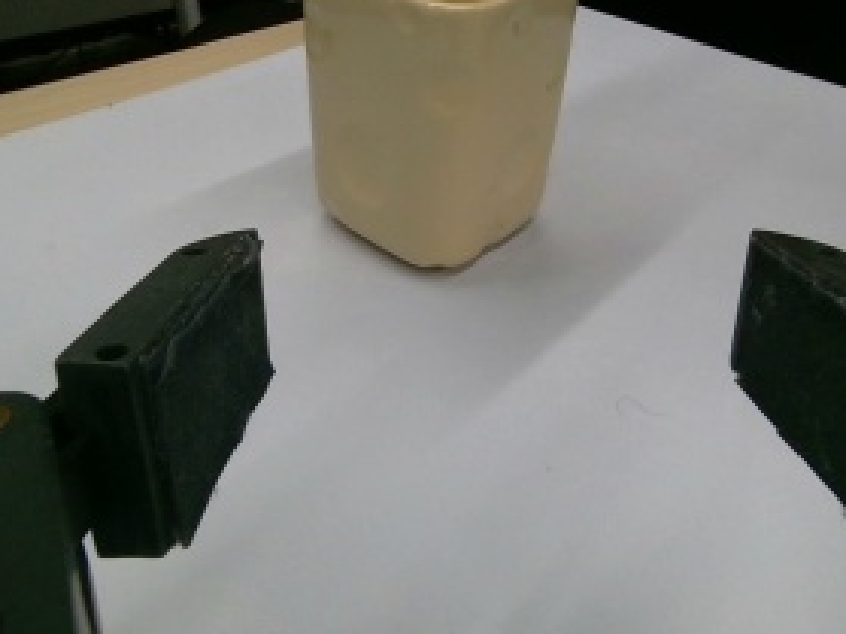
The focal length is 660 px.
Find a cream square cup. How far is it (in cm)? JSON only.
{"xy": [441, 10], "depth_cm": 20.3}
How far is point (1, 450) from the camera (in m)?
0.062
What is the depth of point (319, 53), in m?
0.242
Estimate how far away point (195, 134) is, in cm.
35.6
